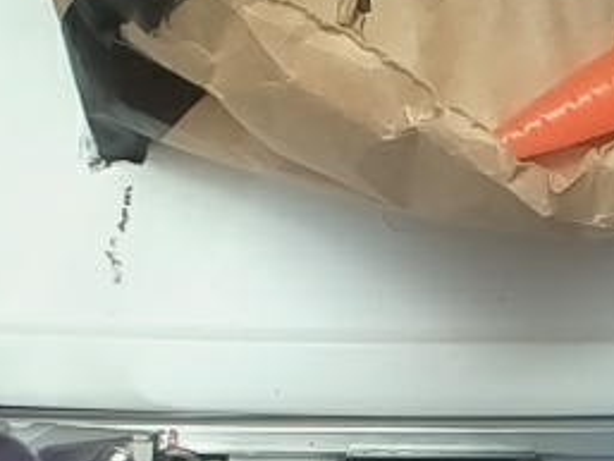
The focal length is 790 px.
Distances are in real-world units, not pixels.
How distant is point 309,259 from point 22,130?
121mm

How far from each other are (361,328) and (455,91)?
9.4cm

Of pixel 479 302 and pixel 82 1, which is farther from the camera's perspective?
pixel 479 302

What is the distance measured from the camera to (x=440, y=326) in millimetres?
285

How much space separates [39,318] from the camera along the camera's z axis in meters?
0.296

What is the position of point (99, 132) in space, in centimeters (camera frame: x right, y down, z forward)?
(-7.6, -3.6, 28.9)

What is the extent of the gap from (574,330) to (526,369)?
22mm

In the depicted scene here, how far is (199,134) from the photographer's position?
0.229 meters

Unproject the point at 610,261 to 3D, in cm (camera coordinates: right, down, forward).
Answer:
(10.9, 1.1, 28.1)

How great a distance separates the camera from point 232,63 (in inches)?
7.06

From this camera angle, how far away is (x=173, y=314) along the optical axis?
0.292m

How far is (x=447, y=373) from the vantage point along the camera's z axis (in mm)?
284

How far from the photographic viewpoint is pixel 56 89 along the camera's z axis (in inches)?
11.86

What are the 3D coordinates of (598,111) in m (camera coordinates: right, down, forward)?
(0.100, -0.041, 0.268)

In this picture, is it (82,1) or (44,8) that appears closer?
(82,1)

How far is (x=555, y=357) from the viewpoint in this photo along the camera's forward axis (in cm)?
28.1

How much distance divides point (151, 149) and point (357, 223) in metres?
0.082

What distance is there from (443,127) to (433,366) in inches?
5.44

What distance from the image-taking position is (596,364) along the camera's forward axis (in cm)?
28.0

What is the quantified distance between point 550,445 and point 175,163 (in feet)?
0.560
